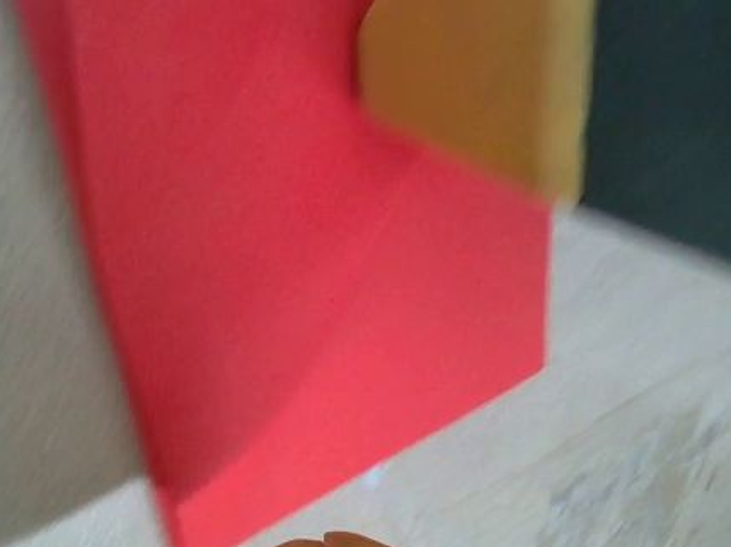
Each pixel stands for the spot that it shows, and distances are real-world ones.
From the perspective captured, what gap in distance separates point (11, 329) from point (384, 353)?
6.7 centimetres

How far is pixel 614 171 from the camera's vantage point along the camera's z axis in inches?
3.20

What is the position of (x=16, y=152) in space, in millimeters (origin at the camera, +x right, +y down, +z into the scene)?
(-42, -15, 78)

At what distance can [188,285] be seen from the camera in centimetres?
9.7

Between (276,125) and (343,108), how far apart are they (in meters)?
0.012

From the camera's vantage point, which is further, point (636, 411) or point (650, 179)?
point (636, 411)

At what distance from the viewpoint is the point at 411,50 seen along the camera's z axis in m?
0.095

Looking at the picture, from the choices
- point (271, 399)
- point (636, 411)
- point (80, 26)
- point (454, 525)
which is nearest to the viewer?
point (80, 26)

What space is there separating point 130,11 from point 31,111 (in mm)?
17

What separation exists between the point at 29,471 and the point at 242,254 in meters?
0.044

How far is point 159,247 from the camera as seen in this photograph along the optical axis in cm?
9.2

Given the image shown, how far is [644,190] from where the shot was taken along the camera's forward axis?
8.1 cm

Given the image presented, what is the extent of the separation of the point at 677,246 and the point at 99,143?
0.238 feet

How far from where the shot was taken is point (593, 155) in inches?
3.20

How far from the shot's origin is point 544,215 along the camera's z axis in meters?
0.147

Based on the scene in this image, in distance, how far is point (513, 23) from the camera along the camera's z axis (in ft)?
0.267

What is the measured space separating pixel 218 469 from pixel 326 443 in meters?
0.023

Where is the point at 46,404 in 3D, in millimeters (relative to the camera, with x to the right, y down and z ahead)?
(-45, 18, 88)

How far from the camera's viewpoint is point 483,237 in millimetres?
136

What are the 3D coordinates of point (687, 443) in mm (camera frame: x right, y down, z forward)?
(112, 60, 237)

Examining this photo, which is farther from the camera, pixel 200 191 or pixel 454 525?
pixel 454 525

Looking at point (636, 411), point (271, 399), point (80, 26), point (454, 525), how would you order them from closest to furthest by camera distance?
point (80, 26) → point (271, 399) → point (454, 525) → point (636, 411)
